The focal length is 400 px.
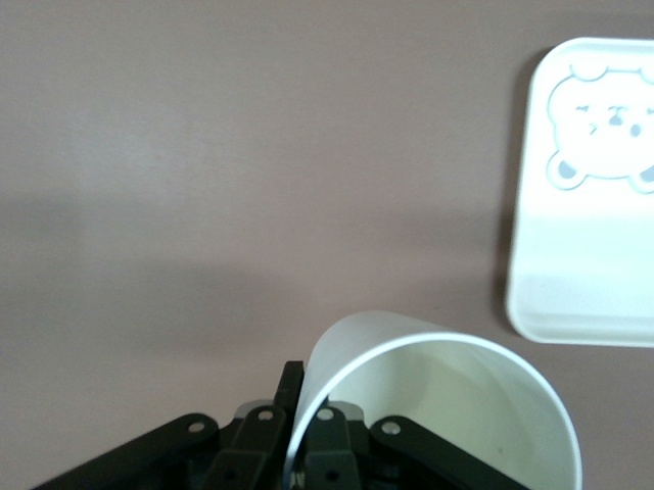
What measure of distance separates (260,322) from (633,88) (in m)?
0.33

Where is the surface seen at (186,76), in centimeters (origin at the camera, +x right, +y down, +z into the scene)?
(-10.6, -12.8, 28.9)

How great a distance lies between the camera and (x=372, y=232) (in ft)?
1.00

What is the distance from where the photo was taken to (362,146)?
295 millimetres

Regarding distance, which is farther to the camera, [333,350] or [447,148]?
[447,148]

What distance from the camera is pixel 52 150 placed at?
0.976ft

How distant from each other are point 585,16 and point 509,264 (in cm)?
18.5

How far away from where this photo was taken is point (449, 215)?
0.30m

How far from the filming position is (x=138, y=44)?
0.29 metres

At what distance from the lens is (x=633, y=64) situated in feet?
0.92

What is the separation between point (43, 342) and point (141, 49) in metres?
0.24

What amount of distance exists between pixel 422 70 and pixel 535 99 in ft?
0.28

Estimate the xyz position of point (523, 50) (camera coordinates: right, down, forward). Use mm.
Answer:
(140, -144, 284)

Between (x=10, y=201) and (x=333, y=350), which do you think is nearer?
(x=333, y=350)

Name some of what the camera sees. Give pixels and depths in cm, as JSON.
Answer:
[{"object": "held cup", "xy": [451, 409], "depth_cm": 16.9}, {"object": "tray", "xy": [573, 287], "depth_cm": 30.6}]

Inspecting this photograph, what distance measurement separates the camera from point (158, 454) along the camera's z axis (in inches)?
3.97

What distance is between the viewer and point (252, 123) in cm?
29.4

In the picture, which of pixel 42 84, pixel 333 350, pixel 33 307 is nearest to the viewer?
pixel 333 350
